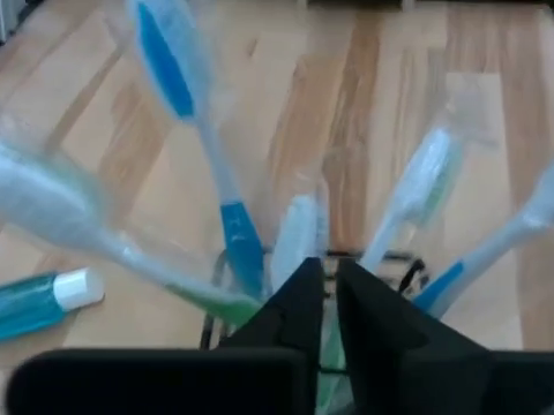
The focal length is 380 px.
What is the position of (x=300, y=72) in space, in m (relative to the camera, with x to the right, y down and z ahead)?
(0.022, -0.123, 0.338)

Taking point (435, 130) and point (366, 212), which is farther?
point (435, 130)

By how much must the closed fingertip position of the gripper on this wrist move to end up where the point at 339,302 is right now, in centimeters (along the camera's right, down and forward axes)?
(0.1, 0.5, -1.5)

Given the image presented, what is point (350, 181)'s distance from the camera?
0.884 ft

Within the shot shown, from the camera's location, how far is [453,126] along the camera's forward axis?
0.937ft

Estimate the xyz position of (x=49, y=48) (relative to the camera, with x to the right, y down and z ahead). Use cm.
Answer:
(-23.9, -16.6, 40.0)

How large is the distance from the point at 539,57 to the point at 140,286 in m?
0.373

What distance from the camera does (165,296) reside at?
0.787ft

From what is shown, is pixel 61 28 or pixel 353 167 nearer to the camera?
pixel 353 167

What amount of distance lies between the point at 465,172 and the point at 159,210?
223 mm

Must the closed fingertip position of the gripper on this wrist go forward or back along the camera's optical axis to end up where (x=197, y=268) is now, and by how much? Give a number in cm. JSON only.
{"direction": "forward", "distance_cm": 13.9}

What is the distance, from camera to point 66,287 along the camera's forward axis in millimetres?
229

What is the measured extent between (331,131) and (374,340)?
245mm

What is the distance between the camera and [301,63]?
1.127ft

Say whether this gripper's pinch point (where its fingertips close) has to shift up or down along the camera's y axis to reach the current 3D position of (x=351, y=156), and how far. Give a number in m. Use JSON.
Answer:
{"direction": "up", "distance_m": 0.058}

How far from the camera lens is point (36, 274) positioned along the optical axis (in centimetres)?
25.9

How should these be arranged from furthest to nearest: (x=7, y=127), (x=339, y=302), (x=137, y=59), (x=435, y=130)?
(x=137, y=59) → (x=7, y=127) → (x=435, y=130) → (x=339, y=302)

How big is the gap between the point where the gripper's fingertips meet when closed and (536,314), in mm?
171

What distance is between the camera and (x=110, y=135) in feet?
1.056

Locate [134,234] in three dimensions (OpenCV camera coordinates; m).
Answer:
(-0.100, 0.019, 0.267)

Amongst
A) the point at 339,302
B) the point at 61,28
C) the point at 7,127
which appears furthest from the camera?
the point at 61,28

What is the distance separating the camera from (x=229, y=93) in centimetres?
33.3

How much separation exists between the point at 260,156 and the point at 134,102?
0.451 feet

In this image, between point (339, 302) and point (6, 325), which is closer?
point (339, 302)

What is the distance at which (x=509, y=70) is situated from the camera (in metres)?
0.311

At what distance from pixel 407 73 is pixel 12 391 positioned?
13.60 inches

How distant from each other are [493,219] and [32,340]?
0.303m
